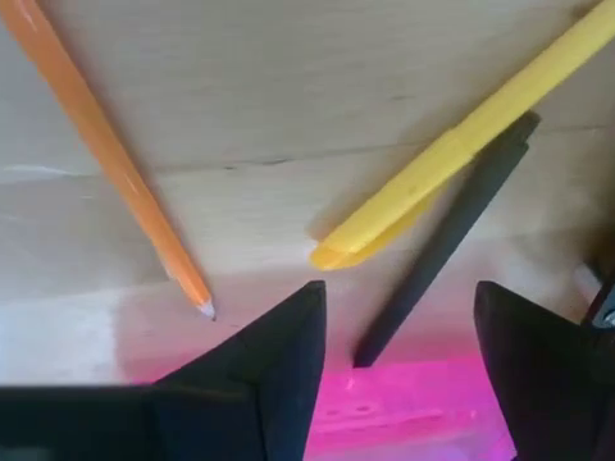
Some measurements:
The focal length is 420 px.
What advance is still needed to bring the fingertips level with the yellow pen @ <388, 213>, in centimeters?
3.4
How far apart sideways are the gripper tips and the orange pencil @ <27, 24>, and in what direction, in centimeters?
left by 8.4
In the picture from the camera on the wrist, what's the up/down difference between the orange pencil @ <27, 24> and the gripper's direction line, in centimeters?
up by 6.6
